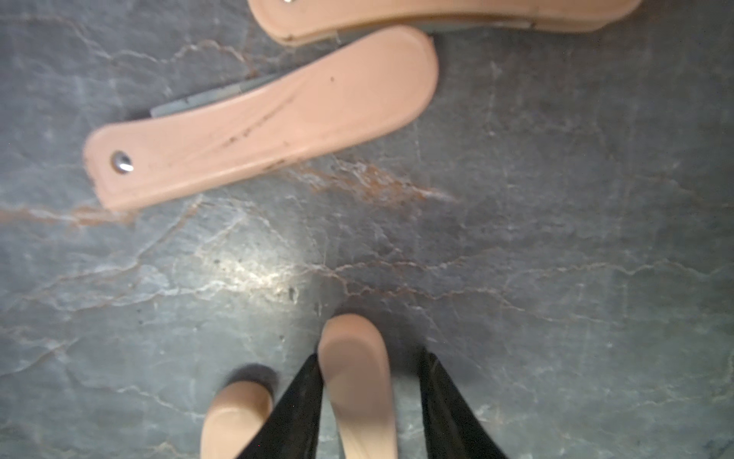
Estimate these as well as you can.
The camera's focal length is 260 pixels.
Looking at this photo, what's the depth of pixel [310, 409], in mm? Maybe 80 mm.
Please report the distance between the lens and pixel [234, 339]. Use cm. 9.2 cm.
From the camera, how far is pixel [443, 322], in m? Pixel [443, 322] sits about 0.092 m away.
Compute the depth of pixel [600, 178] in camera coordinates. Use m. About 0.082 m from the camera.
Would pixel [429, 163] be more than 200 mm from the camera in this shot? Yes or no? no
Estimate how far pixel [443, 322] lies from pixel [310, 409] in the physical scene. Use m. That's roughly 0.051 m.
